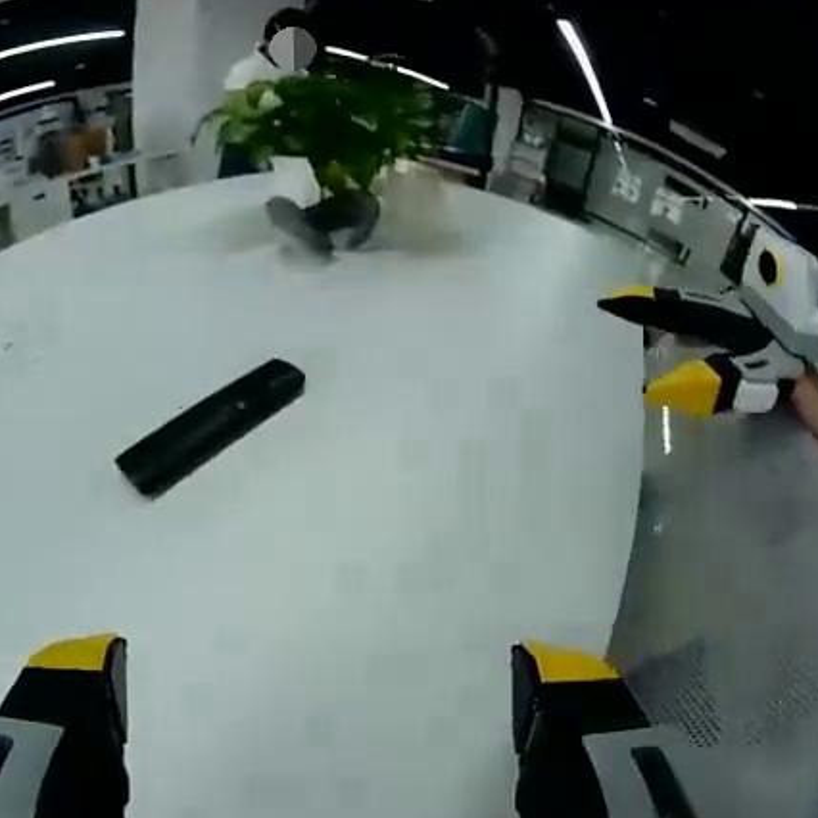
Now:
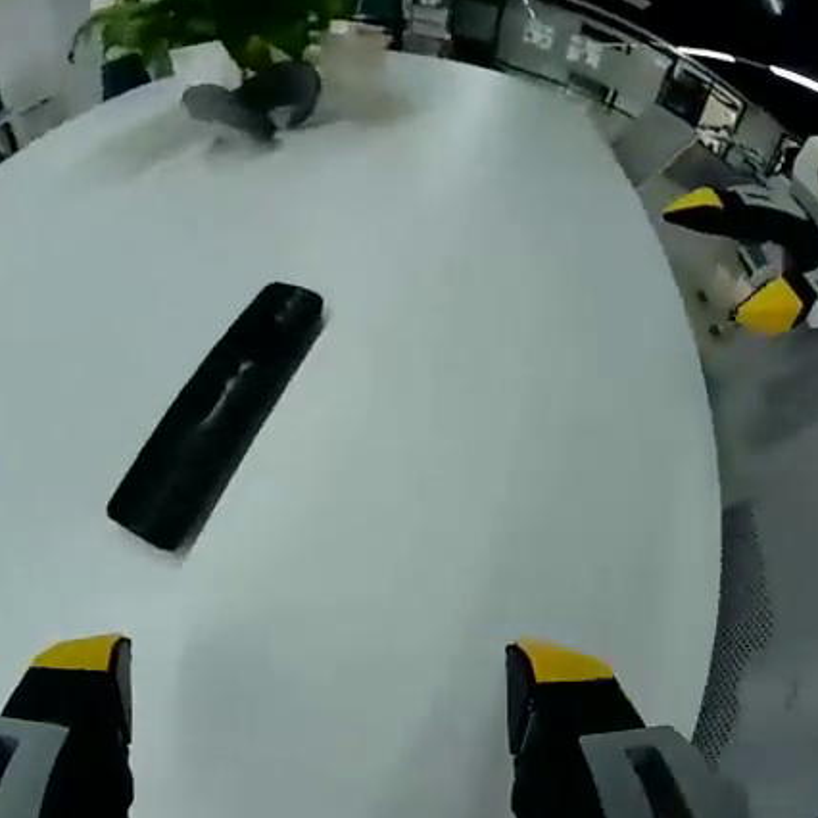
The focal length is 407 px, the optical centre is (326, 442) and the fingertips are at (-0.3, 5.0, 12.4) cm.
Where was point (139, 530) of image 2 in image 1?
[133, 480]
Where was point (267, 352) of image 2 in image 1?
[256, 400]
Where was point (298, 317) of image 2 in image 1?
[284, 387]
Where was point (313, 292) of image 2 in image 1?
[302, 374]
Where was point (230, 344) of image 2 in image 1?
[236, 388]
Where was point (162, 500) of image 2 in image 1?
[156, 466]
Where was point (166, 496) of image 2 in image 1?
[158, 464]
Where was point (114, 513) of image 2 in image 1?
[119, 463]
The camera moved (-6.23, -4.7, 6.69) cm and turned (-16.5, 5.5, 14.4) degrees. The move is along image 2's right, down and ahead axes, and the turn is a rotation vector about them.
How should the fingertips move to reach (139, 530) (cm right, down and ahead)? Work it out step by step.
In image 1: (133, 480)
Lens distortion: large, but it mostly cancels out here
Corrected for the turn = (133, 480) rotated by (16.5, -5.5, -14.4) degrees = (85, 417)
Disparity in y = 417 - 530 = -113 px
Pixels from centre = 417 - 442 = -25 px
Depth = (focal length * move down - pixels from centre * move ahead) / disparity = (407 * (-4.7) - (-25) * 6.69) / (-113) = (-1912.9 - (-167.25)) / (-113) = -1745.65 / (-113) = 15.4 cm
Right of the camera ≈ -7.8 cm
Down from the camera ≈ 3.7 cm
Offset = (right, down, depth) - fingertips = (-7.8, 3.7, 15.4) - (-0.3, 5.0, 12.4) = (-7.5, -1.3, 3.0) cm
Between the fingers? no
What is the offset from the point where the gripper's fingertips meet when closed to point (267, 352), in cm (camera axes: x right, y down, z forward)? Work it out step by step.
In image 1: (256, 400)
Lens distortion: small
Corrected for the turn = (256, 400) rotated by (16.5, -5.5, -14.4) degrees = (184, 300)
Disparity in x = 184 - 267 = -83 px
Pixels from centre = 184 - 326 = -142 px
Depth = (focal length * move right - pixels from centre * move ahead) / disparity = (407 * (-6.23) - (-142) * 6.69) / (-83) = (-2535.61 - (-949.98)) / (-83) = -1585.63 / (-83) = 19.1 cm
Right of the camera ≈ -2.9 cm
Down from the camera ≈ -4.4 cm
Offset = (right, down, depth) - fingertips = (-2.9, -4.4, 19.1) - (-0.3, 5.0, 12.4) = (-2.6, -9.4, 6.7) cm
Between the fingers? no
